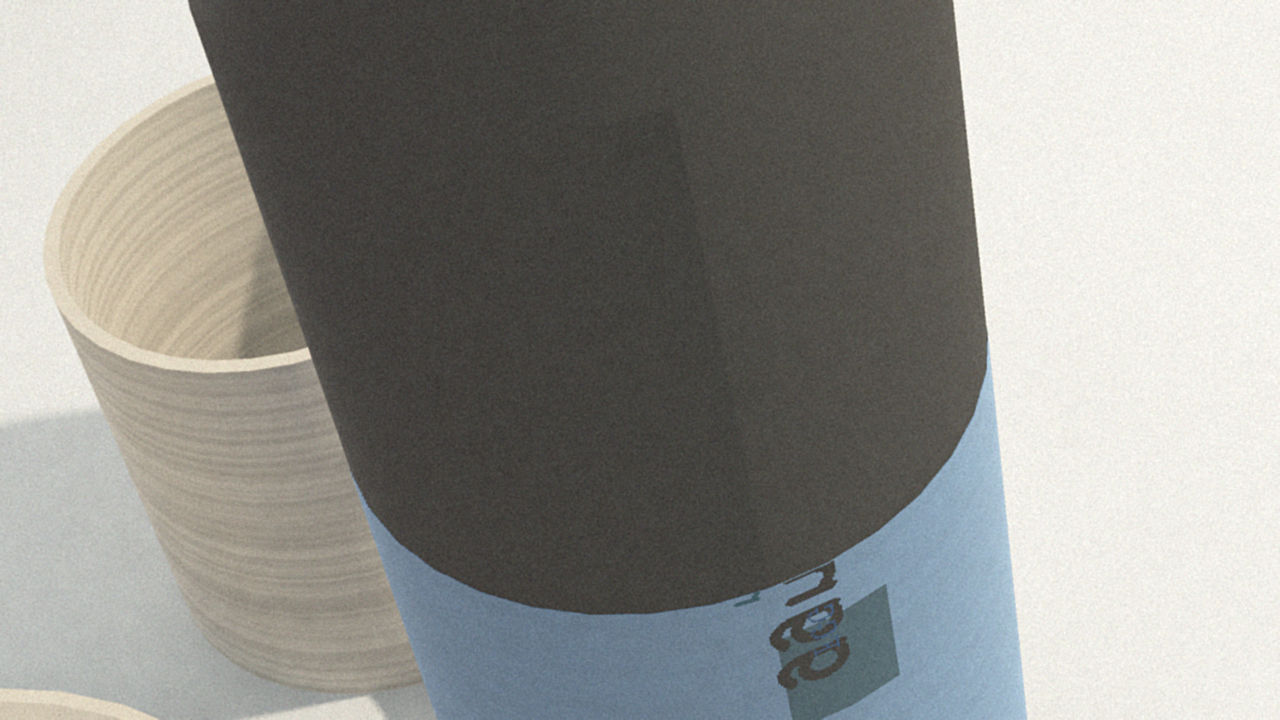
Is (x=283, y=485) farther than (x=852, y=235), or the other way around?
(x=283, y=485)

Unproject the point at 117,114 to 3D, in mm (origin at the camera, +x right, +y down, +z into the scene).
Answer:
(-133, -63, 683)

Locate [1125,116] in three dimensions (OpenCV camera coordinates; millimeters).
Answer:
(112, -56, 619)

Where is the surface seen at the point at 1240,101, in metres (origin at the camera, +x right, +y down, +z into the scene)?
(0.138, -0.059, 0.616)

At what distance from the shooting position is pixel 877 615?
34.3cm

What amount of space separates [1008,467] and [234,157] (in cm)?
17.0

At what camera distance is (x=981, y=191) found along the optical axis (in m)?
0.609

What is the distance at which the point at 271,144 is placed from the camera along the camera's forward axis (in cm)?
29.8

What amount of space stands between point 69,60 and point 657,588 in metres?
0.419

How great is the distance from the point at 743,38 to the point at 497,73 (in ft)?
0.085

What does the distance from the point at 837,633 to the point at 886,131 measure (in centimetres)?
7.4

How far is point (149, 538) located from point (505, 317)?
0.294 meters

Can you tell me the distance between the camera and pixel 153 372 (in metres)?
0.476

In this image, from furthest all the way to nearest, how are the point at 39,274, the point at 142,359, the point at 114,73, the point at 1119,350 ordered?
the point at 114,73 → the point at 39,274 → the point at 1119,350 → the point at 142,359

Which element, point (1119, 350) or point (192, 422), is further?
point (1119, 350)

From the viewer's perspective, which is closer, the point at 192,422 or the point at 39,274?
the point at 192,422

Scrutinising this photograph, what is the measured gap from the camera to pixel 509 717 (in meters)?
0.357

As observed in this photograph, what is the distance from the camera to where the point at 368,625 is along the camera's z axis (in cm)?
51.8

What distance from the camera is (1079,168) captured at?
0.609 meters

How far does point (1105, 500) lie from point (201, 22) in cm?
28.4

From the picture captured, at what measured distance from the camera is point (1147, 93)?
0.623 meters

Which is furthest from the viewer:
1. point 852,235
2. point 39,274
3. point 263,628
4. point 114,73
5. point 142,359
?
point 114,73

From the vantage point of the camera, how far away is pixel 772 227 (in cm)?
29.3
